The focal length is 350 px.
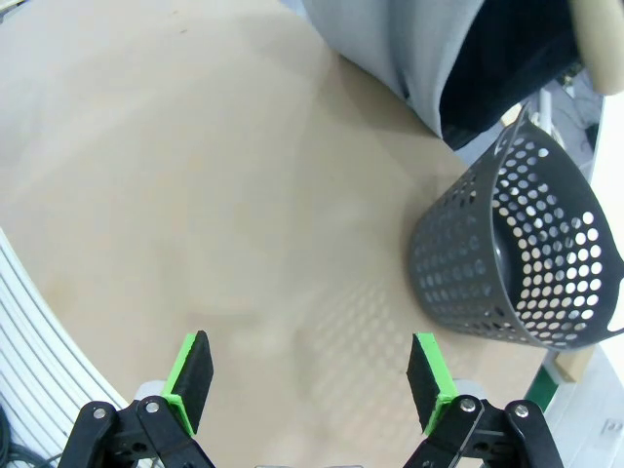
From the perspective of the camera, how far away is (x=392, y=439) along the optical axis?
1.352 ft

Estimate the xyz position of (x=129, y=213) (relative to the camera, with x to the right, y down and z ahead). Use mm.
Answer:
(-226, -38, 397)

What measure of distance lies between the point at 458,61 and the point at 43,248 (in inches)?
24.79

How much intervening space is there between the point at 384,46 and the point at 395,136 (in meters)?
0.142

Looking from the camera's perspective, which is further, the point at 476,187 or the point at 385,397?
the point at 385,397

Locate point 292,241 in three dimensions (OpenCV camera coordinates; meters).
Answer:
(-0.024, -0.003, 0.440)

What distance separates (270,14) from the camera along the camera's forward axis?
0.523 metres

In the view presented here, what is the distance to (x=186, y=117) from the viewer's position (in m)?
0.444

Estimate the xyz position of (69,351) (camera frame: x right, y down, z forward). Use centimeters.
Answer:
(-38.7, 17.2, 45.4)

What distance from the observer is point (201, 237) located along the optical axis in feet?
1.357

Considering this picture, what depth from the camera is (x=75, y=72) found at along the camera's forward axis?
417mm

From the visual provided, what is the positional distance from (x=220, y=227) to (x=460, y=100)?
1.353ft

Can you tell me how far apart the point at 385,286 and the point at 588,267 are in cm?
28.6

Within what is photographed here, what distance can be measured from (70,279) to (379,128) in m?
0.480

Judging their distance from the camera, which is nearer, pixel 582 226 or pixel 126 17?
pixel 582 226

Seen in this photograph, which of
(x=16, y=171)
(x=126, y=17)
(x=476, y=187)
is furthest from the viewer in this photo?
(x=126, y=17)

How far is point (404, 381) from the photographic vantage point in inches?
17.10

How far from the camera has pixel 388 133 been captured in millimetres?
517

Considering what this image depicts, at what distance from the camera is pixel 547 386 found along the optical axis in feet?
4.141

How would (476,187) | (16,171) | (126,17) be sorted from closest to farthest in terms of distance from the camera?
1. (476,187)
2. (16,171)
3. (126,17)

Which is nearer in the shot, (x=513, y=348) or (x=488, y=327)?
(x=488, y=327)

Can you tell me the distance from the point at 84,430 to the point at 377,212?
446 mm

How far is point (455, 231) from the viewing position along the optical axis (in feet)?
1.123
